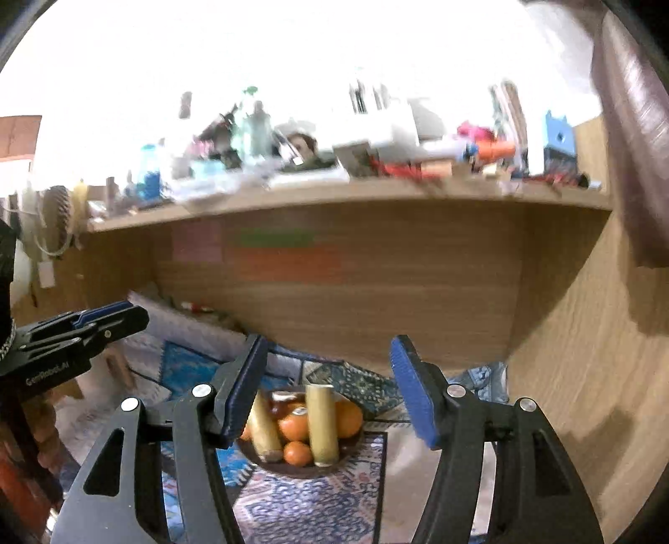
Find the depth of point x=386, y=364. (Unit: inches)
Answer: around 17.9 inches
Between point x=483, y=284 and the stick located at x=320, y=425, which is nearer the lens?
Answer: the stick located at x=320, y=425
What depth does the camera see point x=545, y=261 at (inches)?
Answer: around 10.4 inches
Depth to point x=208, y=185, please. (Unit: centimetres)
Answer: around 21.3 centimetres
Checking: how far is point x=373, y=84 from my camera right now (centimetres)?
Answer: around 30.1 centimetres
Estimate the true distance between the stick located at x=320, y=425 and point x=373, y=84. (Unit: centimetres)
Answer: around 47.9 centimetres
